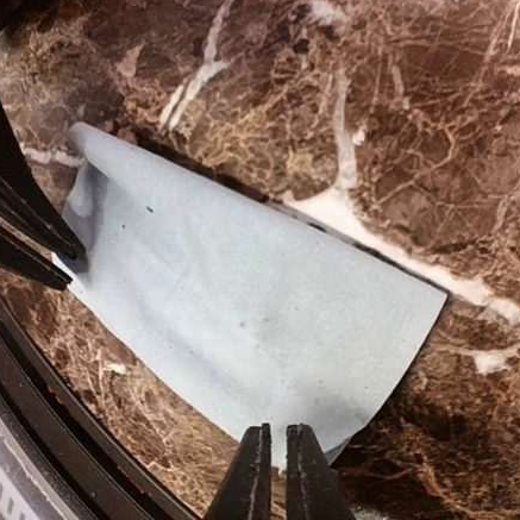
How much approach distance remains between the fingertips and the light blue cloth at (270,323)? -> 0.028 m
